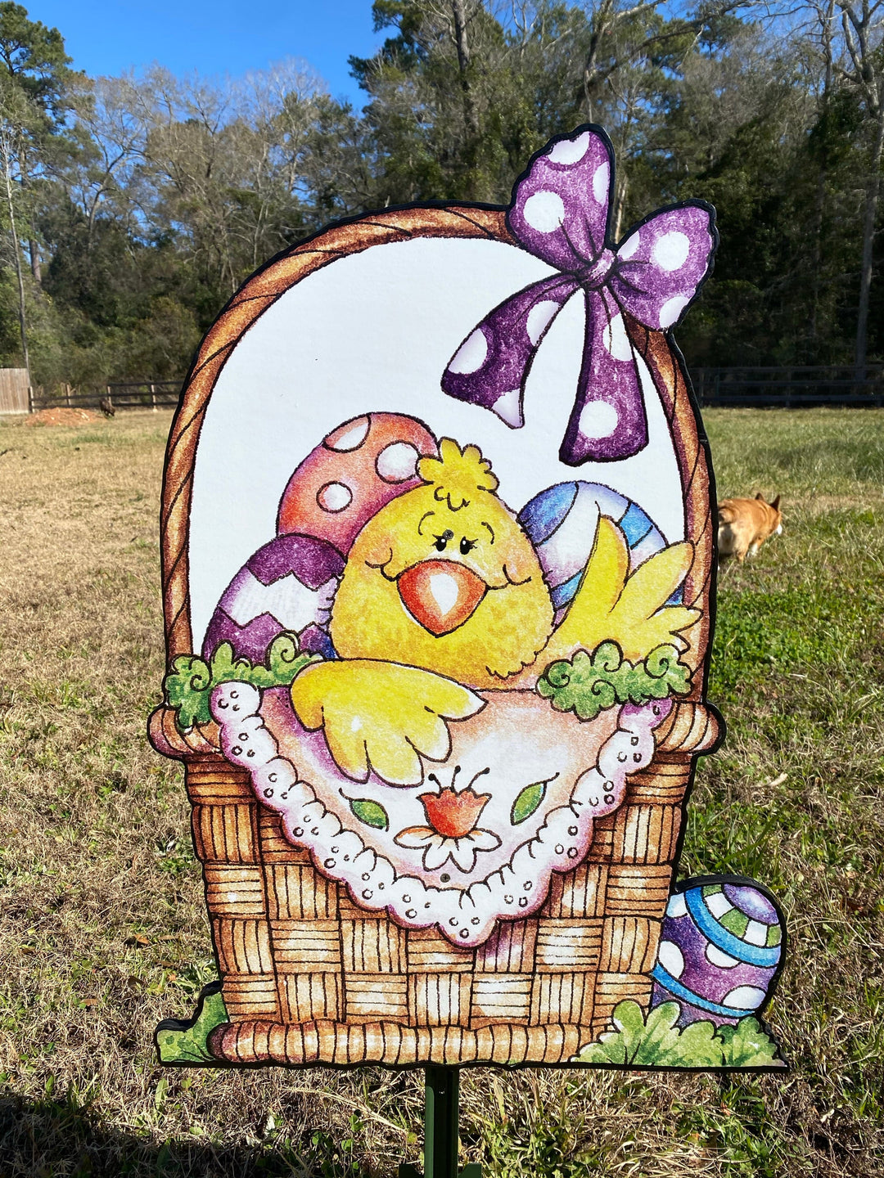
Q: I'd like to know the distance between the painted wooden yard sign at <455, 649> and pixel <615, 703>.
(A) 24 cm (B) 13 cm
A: B
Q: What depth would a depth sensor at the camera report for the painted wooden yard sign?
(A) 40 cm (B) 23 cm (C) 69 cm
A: C
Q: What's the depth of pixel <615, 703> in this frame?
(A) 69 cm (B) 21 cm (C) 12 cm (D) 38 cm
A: A
